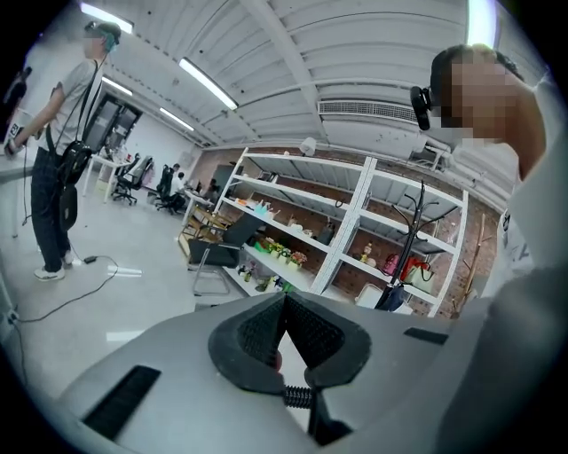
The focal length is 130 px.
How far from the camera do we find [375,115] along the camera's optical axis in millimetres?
1103

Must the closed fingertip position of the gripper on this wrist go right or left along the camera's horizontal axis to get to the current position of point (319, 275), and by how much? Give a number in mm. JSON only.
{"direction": "right", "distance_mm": 308}

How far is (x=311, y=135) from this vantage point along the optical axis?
2471 mm

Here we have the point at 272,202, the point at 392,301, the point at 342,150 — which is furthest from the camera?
the point at 272,202

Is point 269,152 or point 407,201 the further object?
point 269,152

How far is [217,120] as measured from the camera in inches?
119.11

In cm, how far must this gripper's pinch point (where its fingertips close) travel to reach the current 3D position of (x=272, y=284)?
155.5

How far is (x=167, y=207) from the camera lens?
3.061 meters

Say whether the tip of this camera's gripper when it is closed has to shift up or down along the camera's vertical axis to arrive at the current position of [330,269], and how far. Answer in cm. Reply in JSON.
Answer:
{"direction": "down", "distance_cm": 33.4}

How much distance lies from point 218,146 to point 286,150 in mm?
3071

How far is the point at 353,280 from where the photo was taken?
1557 millimetres

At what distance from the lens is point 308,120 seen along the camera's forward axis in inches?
81.85

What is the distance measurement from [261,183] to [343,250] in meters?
1.320

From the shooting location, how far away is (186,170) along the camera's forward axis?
4.616m

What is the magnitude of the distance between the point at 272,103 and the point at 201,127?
326.1cm

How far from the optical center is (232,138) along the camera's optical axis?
3.953 metres

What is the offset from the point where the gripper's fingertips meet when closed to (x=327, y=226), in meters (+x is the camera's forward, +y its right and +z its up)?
(1.141, 0.406, 0.043)

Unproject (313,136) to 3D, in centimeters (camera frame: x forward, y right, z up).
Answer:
(248.8, 60.7, 186.4)

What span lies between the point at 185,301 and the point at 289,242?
153.7 cm

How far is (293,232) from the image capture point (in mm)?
1371

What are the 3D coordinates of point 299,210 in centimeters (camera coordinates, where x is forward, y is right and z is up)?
(215.5, 23.9, 24.3)

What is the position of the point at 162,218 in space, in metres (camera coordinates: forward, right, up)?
(2.554, -2.908, 0.165)

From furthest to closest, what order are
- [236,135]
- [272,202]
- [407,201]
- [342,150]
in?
1. [236,135]
2. [272,202]
3. [342,150]
4. [407,201]

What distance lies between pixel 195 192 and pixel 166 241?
2205 millimetres

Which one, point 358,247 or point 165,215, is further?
point 165,215

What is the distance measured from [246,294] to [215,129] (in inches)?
196.64

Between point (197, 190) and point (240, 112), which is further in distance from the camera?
point (197, 190)
